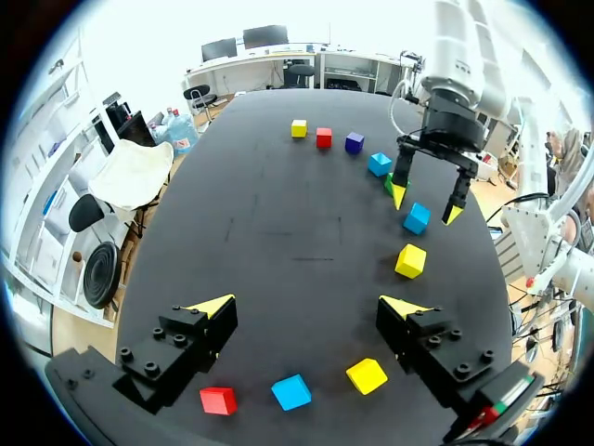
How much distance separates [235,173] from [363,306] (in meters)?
0.314

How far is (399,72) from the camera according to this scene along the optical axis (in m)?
1.876

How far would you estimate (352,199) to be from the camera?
0.310 metres

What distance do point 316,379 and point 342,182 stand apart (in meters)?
0.300

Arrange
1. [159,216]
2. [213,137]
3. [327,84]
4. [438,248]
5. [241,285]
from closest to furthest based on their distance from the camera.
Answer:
[241,285]
[438,248]
[159,216]
[213,137]
[327,84]

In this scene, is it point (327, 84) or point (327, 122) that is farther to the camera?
point (327, 84)

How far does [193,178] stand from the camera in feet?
1.132

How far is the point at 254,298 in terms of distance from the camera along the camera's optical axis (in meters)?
0.225

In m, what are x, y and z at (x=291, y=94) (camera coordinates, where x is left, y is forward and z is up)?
(0.051, 0.580, 0.473)

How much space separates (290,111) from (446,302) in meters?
0.575

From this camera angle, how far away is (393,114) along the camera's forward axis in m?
0.504

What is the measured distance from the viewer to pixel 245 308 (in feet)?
0.714

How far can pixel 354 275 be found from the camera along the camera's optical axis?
24.2cm

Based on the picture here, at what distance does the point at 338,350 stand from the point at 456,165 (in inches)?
19.61

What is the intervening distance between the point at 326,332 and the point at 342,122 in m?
0.476

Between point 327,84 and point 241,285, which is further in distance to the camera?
point 327,84

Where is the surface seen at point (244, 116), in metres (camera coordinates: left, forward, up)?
(0.181, 0.488, 0.324)

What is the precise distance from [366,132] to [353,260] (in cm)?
34.0

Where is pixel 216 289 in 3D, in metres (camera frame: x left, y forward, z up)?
(0.118, 0.230, -0.082)

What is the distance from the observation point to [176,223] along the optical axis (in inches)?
11.26

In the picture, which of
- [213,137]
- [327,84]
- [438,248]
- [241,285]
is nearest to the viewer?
[241,285]

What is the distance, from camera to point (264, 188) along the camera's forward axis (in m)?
0.324
